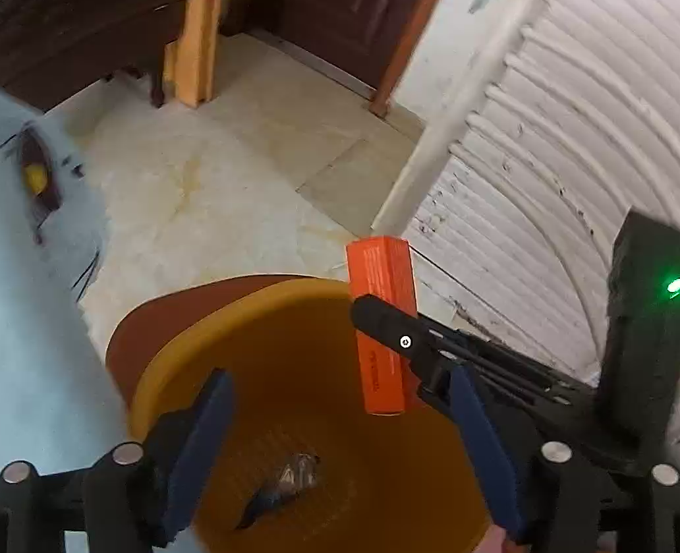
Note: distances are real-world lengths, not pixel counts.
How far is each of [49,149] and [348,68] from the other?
58.20 inches

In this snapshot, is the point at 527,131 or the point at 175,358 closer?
the point at 175,358

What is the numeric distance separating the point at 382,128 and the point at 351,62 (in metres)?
0.326

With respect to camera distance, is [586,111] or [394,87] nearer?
[586,111]

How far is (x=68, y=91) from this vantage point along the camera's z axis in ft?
2.552

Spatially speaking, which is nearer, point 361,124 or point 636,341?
point 636,341

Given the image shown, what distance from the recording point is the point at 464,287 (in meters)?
1.049

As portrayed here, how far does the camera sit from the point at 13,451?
87 millimetres

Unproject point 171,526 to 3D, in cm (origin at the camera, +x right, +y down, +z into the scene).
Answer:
(-3.3, 4.9, 6.3)

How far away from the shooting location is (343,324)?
11.80 inches

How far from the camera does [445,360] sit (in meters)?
0.140

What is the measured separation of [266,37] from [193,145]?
80.4cm

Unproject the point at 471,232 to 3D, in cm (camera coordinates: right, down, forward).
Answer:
(31.3, -10.3, 92.7)

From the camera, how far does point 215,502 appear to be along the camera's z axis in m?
0.327

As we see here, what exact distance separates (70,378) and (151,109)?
1348 millimetres

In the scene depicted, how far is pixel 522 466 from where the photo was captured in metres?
0.072

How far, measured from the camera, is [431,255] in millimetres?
1042
